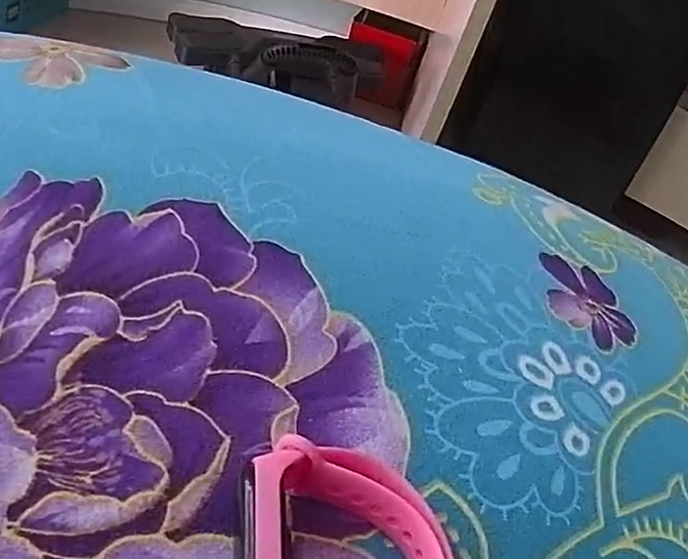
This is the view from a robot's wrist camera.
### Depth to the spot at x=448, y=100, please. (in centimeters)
85.6

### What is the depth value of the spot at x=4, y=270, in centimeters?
16.9

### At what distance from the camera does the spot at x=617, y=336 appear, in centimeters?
22.8

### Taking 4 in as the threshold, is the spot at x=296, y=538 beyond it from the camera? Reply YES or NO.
YES

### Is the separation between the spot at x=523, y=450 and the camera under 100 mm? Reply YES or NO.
NO

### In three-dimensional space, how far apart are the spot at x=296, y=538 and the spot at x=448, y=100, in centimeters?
80.1

